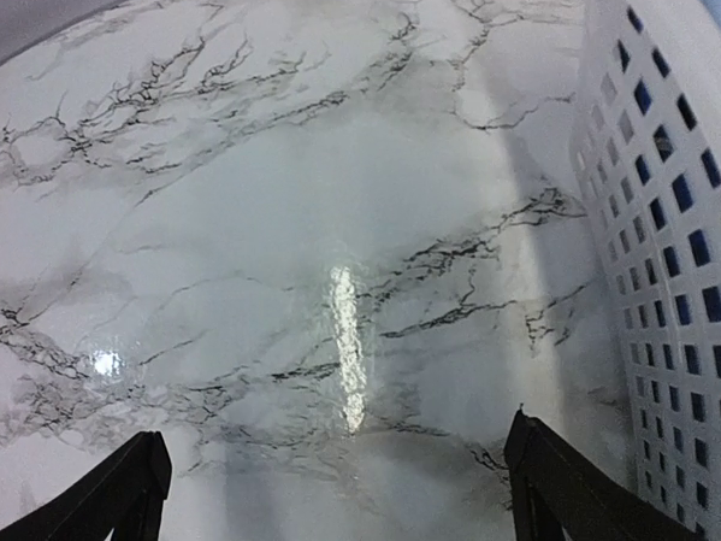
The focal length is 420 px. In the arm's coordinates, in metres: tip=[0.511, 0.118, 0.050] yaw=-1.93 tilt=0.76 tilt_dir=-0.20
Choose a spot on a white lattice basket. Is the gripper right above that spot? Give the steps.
White lattice basket: at (666, 260)
Going straight down, the gripper lands at: (346, 435)
Offset right in the image ≈ 0.079 m
Offset up in the image ≈ 0.039 m
Image right, in the arm's axes = (cos(yaw), sin(yaw)) = (cos(-1.93), sin(-1.93)) = (-0.352, -0.936)
Image up, in the arm's axes = (-sin(yaw), cos(yaw)) = (0.936, -0.352)
Move = offset right * image right + offset up * image up = 0.079 * (-0.352, -0.936) + 0.039 * (0.936, -0.352) = (0.009, -0.088) m
Target = tip + move = (0.511, 0.118) + (0.009, -0.088) = (0.520, 0.030) m
Length of the move = sqrt(0.009^2 + (-0.088)^2) = 0.088 m
Lined up (within 0.02 m)? 0.088 >= 0.02, so no
